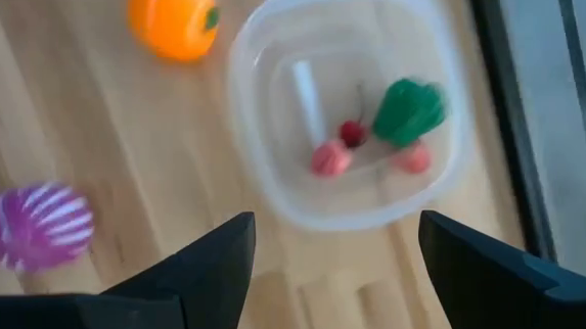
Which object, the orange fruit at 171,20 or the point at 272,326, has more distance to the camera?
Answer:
the point at 272,326
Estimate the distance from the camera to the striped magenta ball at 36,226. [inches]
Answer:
7.7 inches
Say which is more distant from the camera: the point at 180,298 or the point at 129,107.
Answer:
the point at 129,107
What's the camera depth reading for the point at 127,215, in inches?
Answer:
9.5 inches
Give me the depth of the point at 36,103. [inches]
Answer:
9.0 inches
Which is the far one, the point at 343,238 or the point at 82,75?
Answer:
the point at 343,238
